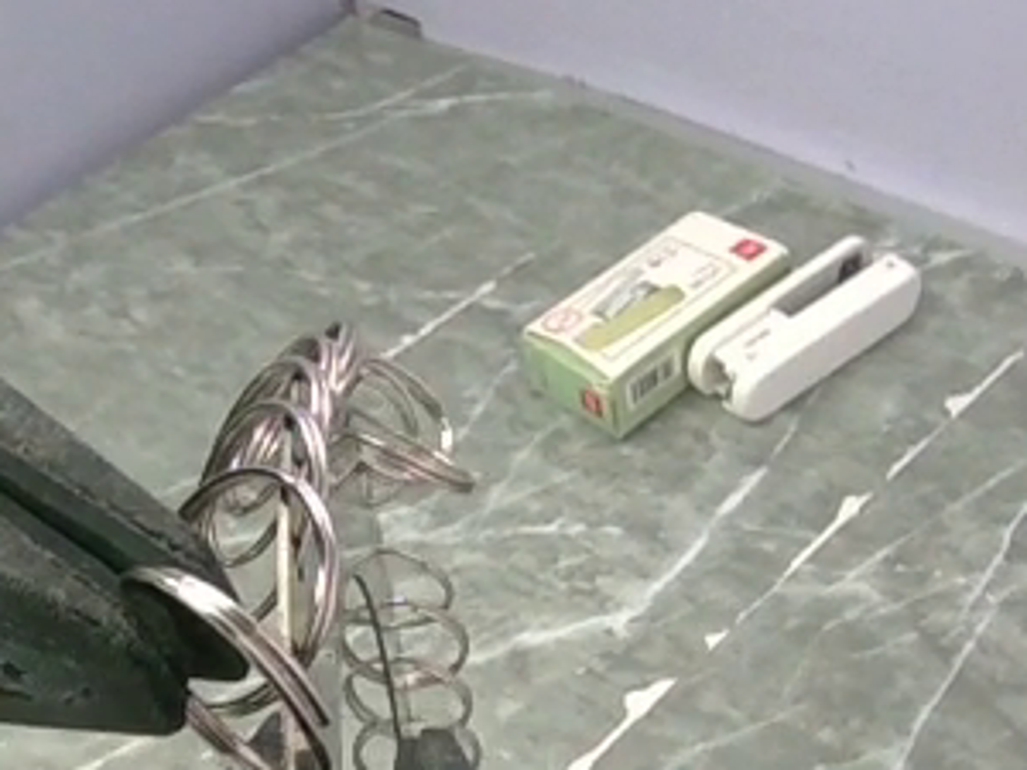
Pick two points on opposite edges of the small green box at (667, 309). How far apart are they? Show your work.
True size ≈ 11.7 cm
Edge pixels: (554, 398), (762, 237)
Size in pixels = sqrt((762 - 554)^2 + (398 - 237)^2) = 263 px
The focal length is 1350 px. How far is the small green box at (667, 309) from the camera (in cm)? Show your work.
Depth = focal length * true size / size in pixels = 1350 * 11.7 / 263 = 60.1 cm
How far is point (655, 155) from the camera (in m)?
0.706
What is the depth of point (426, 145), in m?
0.755
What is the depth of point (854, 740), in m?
0.459
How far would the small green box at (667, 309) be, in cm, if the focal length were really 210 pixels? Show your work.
Depth = focal length * true size / size in pixels = 210 * 11.7 / 263 = 9.3 cm
